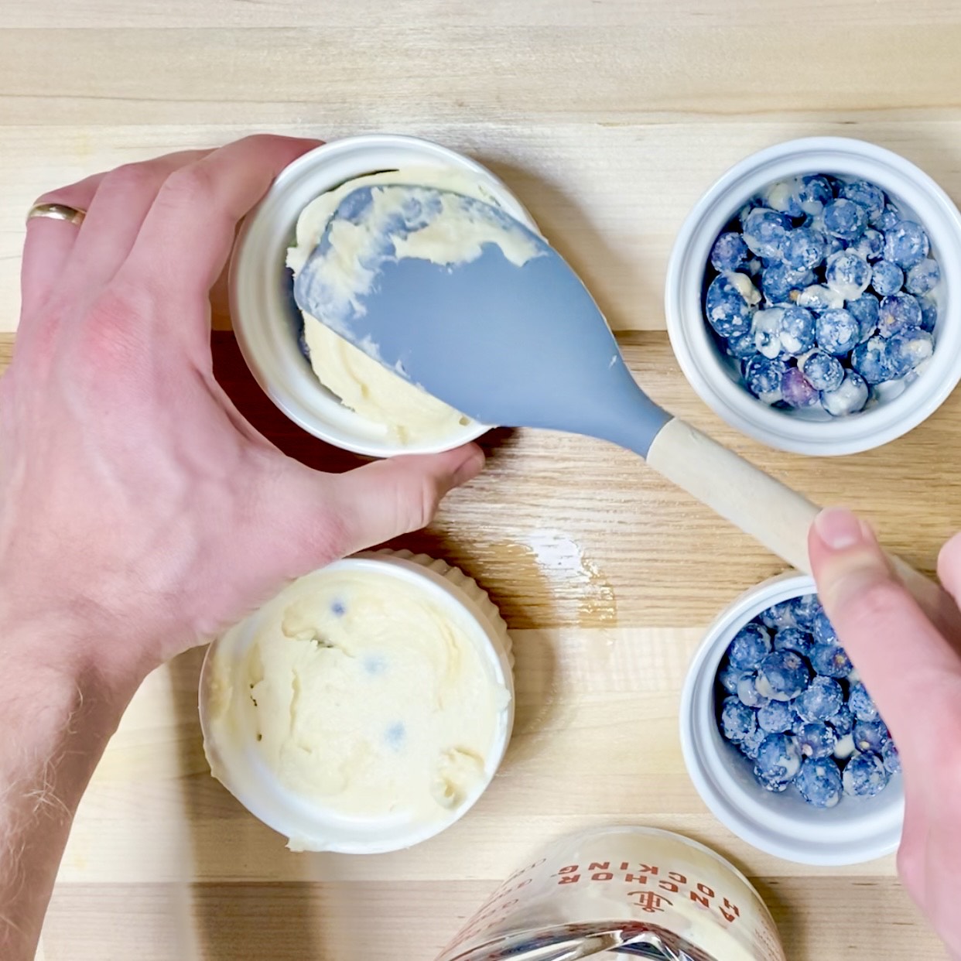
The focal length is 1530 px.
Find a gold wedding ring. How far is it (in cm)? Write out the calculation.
Position in the image: (56, 213)
Opposite edges: (30, 210), (86, 215)
Size in the image = sqrt((86 - 30)^2 + (215 - 210)^2) = 56 px
Actual size ≈ 1.6 cm
Distance from the camera = focal length * actual size / size in the image = 1530 * 1.6 / 56 = 43.7 cm
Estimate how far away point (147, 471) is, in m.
0.41
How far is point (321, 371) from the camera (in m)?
0.44
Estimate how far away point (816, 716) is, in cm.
45.0
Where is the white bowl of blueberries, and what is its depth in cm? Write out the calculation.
Position in the image: (790, 733)
Opposite edges: (738, 600), (845, 863)
Size in the image = sqrt((845 - 738)^2 + (863 - 600)^2) = 284 px
Actual size ≈ 8.4 cm
Distance from the camera = focal length * actual size / size in the image = 1530 * 8.4 / 284 = 45.3 cm
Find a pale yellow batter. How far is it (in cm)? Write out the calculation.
Position in the image: (360, 699)
Opposite edges: (219, 650), (493, 745)
Size in the image = sqrt((493 - 219)^2 + (745 - 650)^2) = 290 px
Actual size ≈ 8.9 cm
Distance from the camera = focal length * actual size / size in the image = 1530 * 8.9 / 290 = 47.0 cm
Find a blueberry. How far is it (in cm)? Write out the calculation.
Position in the image: (731, 304)
Opposite edges: (727, 336), (734, 274)
Size in the image = sqrt((734 - 727)^2 + (336 - 274)^2) = 62 px
Actual size ≈ 1.8 cm
Distance from the camera = focal length * actual size / size in the image = 1530 * 1.8 / 62 = 44.4 cm
